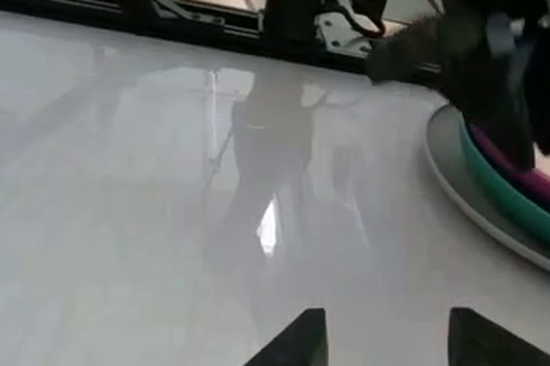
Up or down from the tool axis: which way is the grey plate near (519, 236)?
down
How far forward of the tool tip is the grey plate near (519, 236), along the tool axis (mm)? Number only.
244
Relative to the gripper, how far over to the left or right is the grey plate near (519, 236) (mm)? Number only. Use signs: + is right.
119
